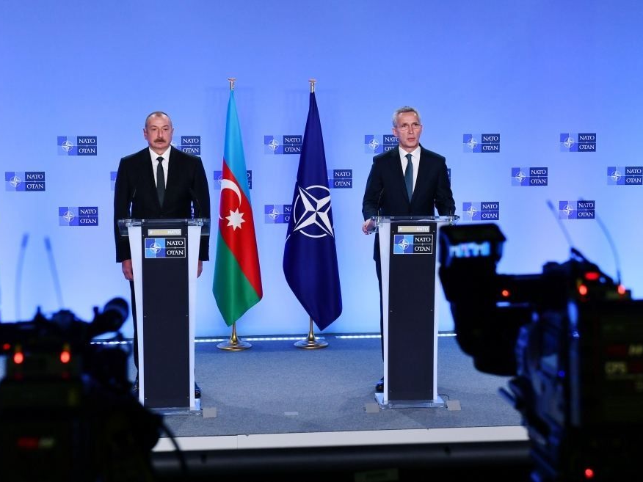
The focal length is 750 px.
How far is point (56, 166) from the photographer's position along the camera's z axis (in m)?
6.32

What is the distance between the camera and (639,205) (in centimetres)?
677

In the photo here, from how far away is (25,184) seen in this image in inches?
248

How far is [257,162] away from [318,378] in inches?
86.0

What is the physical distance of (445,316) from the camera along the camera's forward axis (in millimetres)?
6754

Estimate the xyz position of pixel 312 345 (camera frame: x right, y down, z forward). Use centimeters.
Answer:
(-8, 87, 620)

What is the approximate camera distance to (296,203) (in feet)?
19.5

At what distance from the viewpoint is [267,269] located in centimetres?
658

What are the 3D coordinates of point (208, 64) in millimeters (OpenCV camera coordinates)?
(-974, -1519, 6401)

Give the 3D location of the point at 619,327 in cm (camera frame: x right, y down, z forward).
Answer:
(55, 16, 140)

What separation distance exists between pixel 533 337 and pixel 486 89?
5.22 metres

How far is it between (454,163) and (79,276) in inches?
135

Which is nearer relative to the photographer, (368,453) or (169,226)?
(368,453)

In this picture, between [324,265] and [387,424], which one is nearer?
[387,424]

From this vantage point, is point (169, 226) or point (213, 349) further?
point (213, 349)

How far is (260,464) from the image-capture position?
2.07 metres

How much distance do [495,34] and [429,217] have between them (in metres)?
3.11

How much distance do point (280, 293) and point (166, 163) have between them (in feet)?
7.78

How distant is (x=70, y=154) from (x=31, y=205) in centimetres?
55

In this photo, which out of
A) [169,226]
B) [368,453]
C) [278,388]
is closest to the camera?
[368,453]

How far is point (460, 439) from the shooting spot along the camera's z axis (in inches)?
149

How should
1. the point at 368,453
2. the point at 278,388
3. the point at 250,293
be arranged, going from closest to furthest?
the point at 368,453, the point at 278,388, the point at 250,293

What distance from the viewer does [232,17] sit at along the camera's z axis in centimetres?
640
